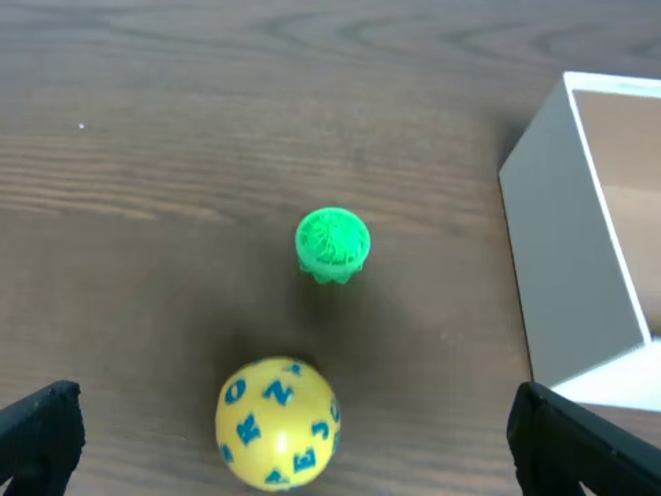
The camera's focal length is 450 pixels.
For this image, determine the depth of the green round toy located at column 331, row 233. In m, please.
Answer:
Estimated at 0.311 metres.
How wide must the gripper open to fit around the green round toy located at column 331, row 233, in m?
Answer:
Around 0.050 metres, I'd say.
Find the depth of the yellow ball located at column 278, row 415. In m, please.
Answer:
It's about 0.214 metres away.
